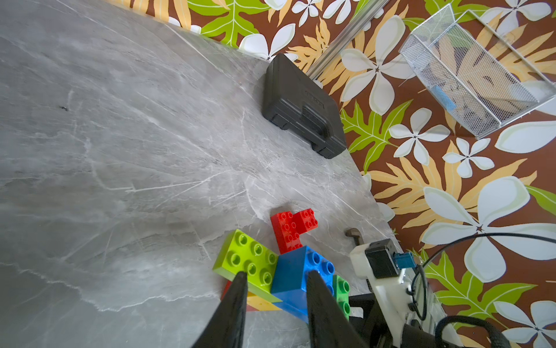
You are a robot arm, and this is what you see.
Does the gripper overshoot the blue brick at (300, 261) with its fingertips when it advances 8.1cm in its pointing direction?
yep
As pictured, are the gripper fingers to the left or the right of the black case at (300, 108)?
left
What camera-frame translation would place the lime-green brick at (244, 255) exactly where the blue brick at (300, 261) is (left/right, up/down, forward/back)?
4.5cm right / 0.1cm down / 0.9cm back
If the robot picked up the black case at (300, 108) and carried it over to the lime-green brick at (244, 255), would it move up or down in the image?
down
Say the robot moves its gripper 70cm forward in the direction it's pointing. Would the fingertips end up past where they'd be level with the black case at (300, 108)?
yep
